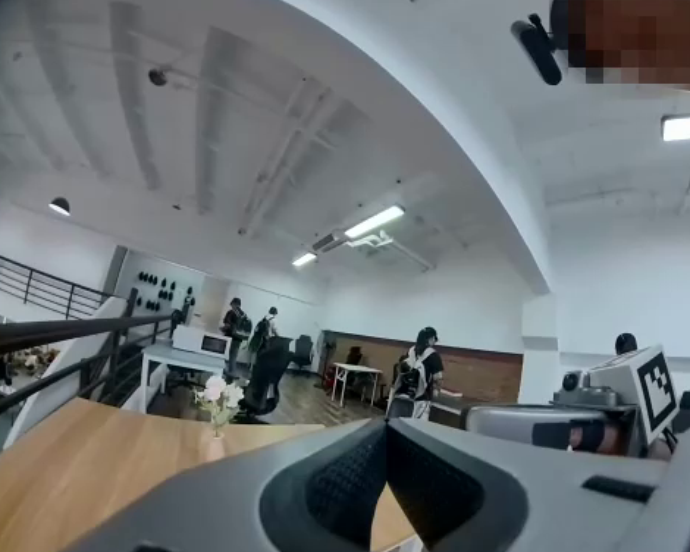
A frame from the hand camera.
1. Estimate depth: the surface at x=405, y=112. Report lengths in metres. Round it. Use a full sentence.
In camera coordinates, the surface at x=405, y=112 has a depth of 0.8 meters.
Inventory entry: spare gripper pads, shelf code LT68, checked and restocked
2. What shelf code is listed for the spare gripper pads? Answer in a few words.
Shelf code LT68
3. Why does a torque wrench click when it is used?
It clicks to signal that the set tightening torque has been reached.
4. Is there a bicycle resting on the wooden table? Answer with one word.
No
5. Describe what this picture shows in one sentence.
A wide-angle view past dark gripper jaws shows a wooden table with a small vase of flowers in a large white-walled room, where several people stand near desks and a white microwave.
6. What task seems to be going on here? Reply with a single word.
Unclear
